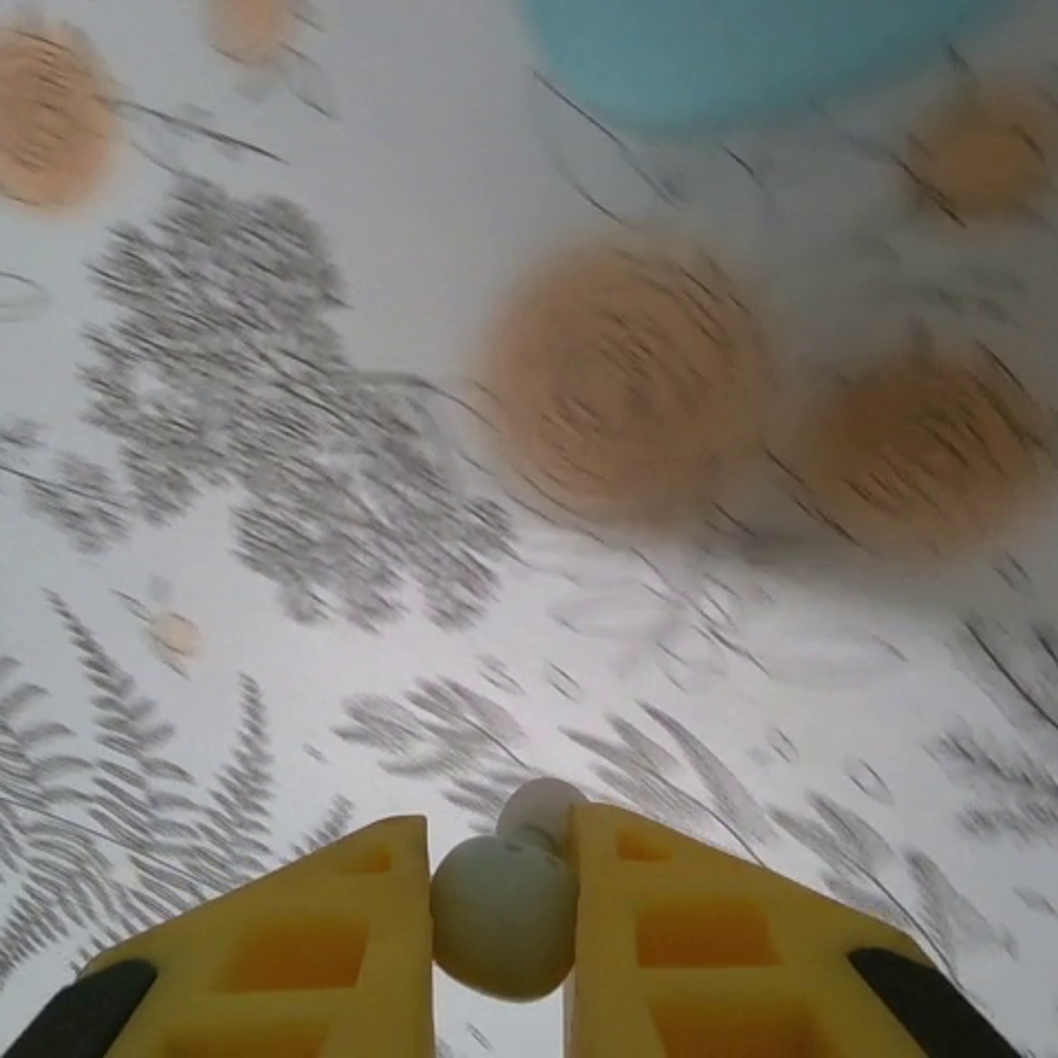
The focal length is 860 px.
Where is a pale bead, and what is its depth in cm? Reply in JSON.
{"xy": [503, 891], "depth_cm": 7.9}
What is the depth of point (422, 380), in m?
0.13
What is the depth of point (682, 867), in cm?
7.7
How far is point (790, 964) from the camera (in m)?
0.06
